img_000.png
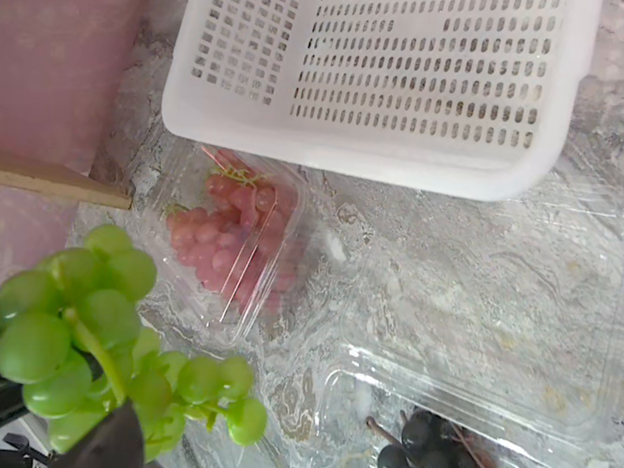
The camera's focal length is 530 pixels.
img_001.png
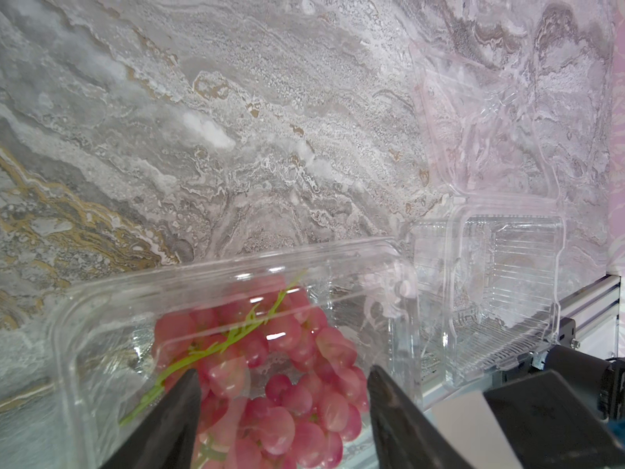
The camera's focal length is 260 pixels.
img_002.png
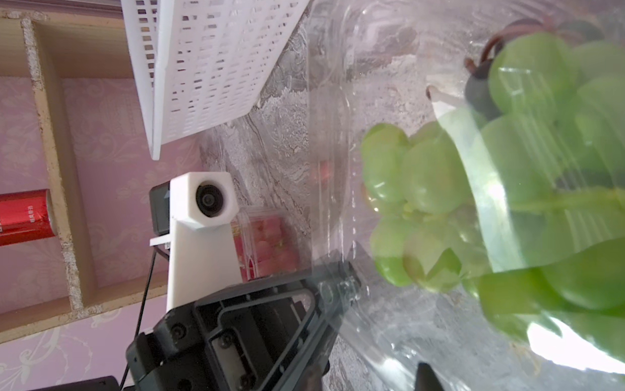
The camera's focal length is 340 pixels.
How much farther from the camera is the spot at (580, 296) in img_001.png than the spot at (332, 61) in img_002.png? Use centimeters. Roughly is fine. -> 22 cm
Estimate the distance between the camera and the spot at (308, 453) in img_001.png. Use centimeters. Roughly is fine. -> Approx. 13 cm
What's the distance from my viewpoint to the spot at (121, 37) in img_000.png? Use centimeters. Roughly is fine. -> Approx. 77 cm
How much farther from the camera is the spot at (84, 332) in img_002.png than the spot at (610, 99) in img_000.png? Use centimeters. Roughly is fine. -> 38 cm
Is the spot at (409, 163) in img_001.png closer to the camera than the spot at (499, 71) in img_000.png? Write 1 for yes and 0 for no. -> 1
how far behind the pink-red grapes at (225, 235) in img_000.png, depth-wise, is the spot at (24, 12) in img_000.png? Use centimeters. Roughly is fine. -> Approx. 25 cm
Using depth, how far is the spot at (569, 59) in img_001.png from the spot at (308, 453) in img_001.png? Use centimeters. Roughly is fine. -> Approx. 54 cm
